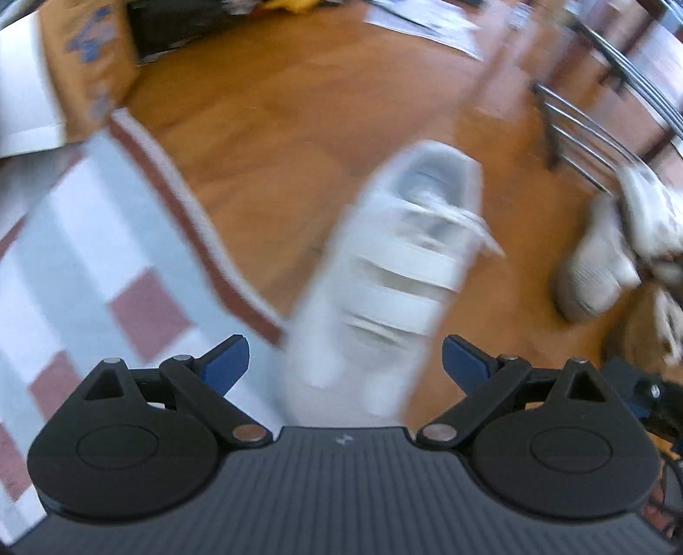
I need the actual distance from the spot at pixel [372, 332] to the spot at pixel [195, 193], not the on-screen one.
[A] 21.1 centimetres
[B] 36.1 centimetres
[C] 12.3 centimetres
A
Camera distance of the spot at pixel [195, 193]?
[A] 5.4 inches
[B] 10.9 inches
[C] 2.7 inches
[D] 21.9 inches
B
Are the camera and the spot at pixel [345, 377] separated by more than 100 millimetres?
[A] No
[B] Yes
B
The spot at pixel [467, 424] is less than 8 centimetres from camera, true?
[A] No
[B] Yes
B
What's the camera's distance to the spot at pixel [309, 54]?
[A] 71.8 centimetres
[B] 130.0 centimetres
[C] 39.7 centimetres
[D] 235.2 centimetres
C
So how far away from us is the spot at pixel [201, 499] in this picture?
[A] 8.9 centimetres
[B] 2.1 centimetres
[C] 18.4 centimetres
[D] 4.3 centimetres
D
